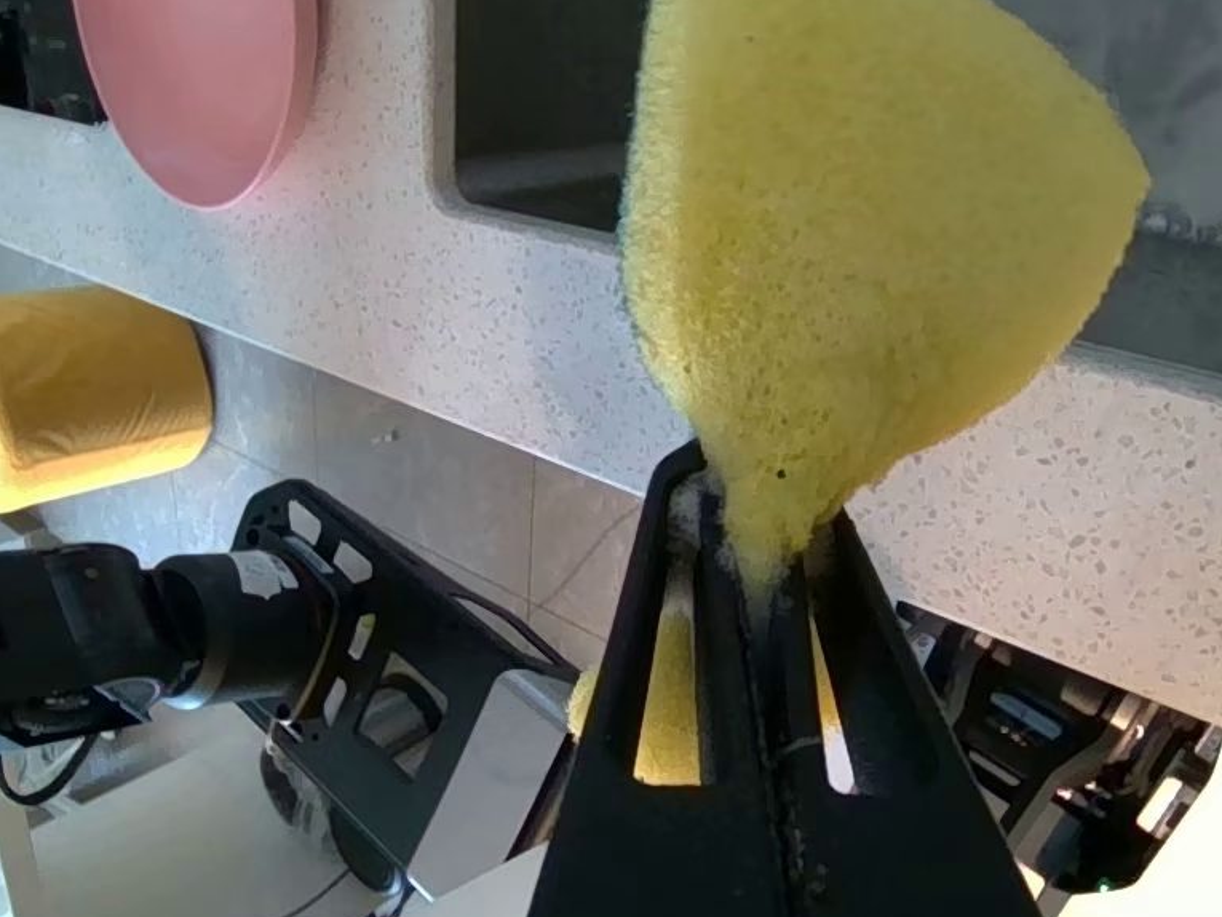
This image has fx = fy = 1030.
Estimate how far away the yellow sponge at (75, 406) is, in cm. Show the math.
True span ~ 41.4 cm
Endpoints: (49, 291), (93, 487)
Apparent span = sqrt((93 - 49)**2 + (487 - 291)**2) = 201 px
Depth = focal length * true span / apparent span = 1030 * 41.4 / 201 = 212.1 cm
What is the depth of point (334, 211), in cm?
51.0
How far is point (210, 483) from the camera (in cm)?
242.3
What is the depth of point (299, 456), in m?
2.16
